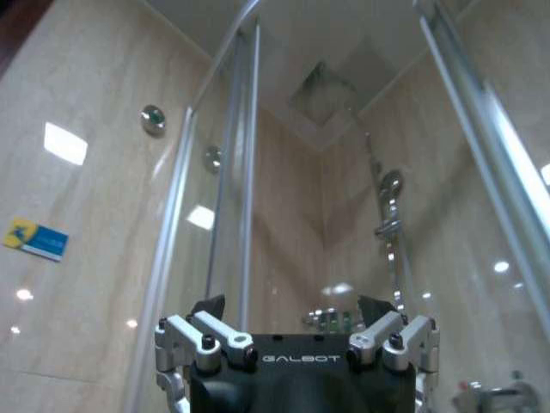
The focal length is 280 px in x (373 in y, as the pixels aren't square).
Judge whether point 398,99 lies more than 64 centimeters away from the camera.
Yep.
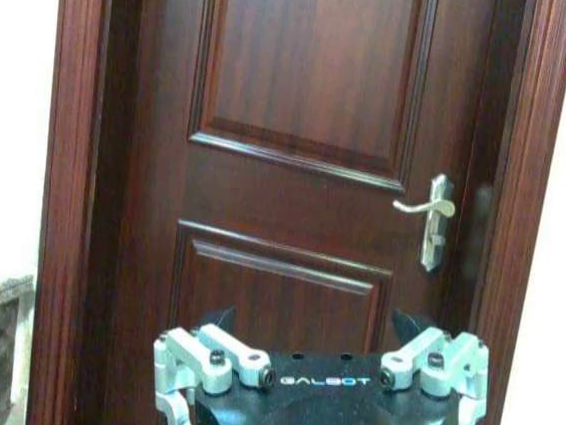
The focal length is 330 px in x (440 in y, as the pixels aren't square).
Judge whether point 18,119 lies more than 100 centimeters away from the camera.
Nope.
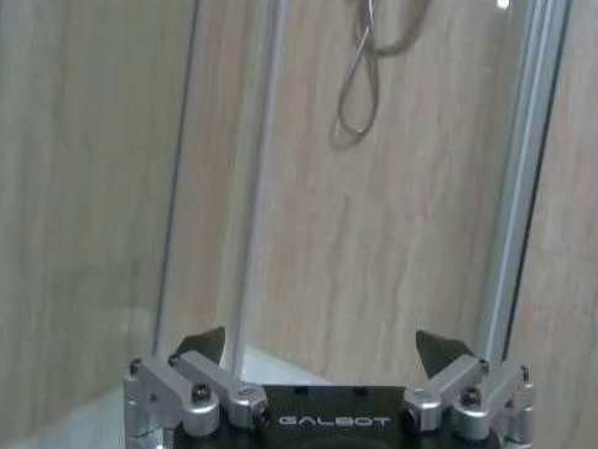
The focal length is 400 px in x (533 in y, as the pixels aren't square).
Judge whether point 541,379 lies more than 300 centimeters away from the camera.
Nope.
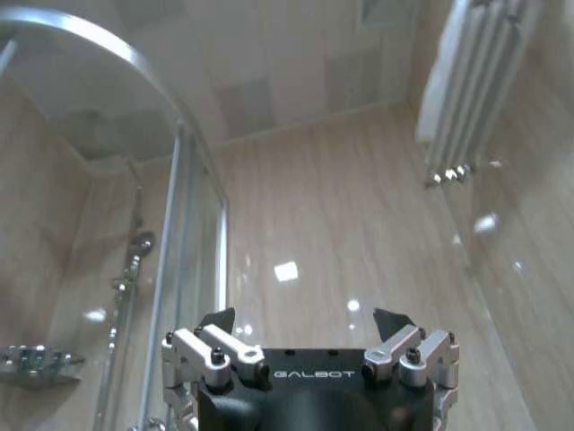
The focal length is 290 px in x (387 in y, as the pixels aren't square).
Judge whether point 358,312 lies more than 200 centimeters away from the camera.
Nope.
